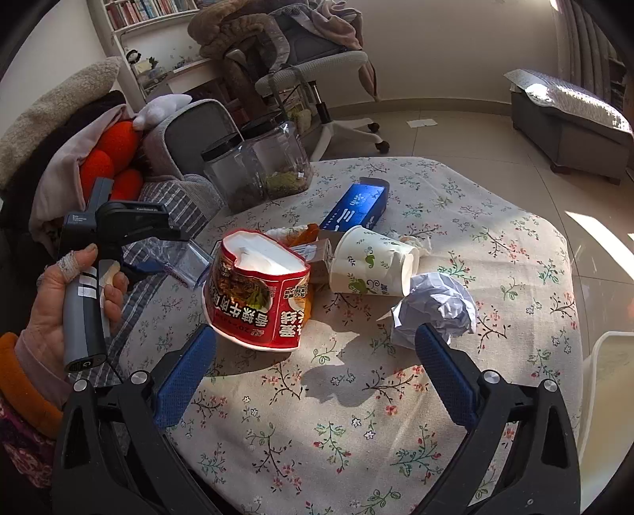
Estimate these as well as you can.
distance the crumpled paper ball @ (436,305) and the squashed red noodle cup @ (258,293)
Answer in metres. No need to be exact. Number only.
0.15
Can you tell whether the blue carton is broader than 0.04 metres?
Yes.
The blue carton and the table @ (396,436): which of them is farther from the lens?
blue carton
Quick one: depth of the paper cup @ (373,266)? Answer in metres. No need to be exact. Number only.
0.23
